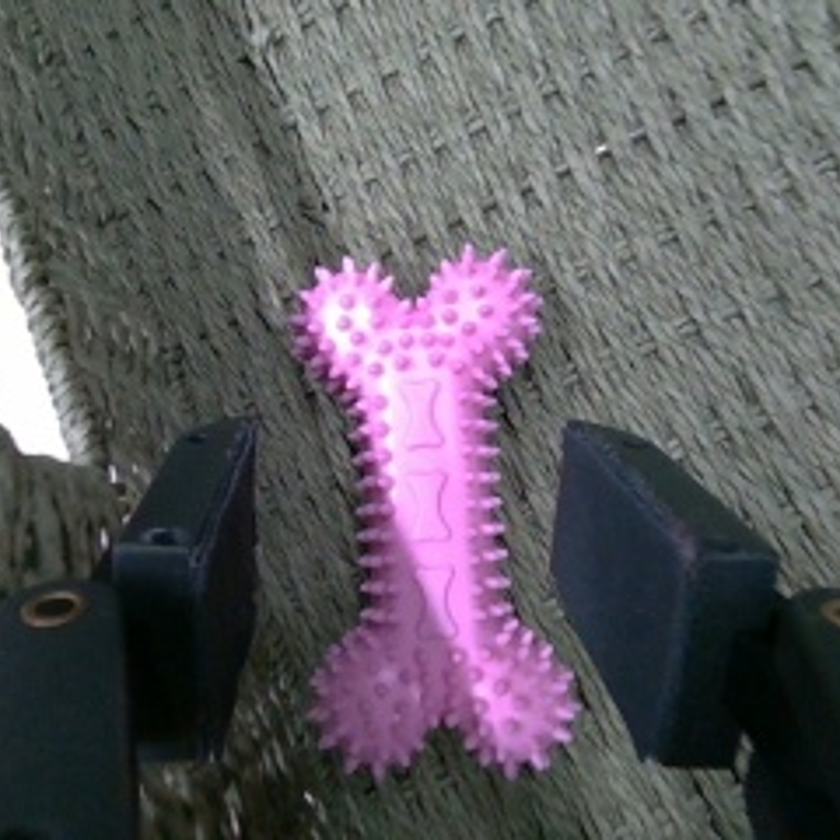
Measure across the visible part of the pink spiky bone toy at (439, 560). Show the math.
Real size: about 9.8 cm
Opposite edges: (430, 286), (446, 727)
Size in the image = sqrt((446 - 430)^2 + (727 - 286)^2) = 441 px
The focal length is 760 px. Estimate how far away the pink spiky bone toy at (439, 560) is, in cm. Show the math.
Depth = focal length * real size / size in the image = 760 * 9.8 / 441 = 16.9 cm
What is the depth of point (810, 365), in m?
0.18
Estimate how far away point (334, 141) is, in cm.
21.0
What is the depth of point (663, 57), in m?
0.20
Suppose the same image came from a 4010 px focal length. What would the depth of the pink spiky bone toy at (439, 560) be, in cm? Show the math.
Depth = focal length * real size / size in the image = 4010 * 9.8 / 441 = 89.1 cm
